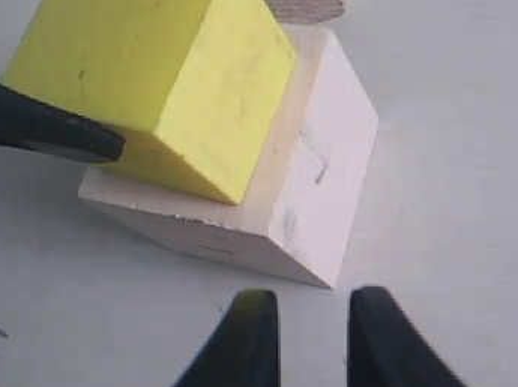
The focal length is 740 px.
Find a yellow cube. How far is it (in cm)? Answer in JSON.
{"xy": [153, 39], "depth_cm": 21.3}
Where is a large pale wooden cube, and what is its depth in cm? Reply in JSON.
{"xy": [292, 225], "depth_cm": 26.1}
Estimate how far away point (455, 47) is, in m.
0.340
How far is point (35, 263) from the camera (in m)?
0.373
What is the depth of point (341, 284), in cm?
31.3
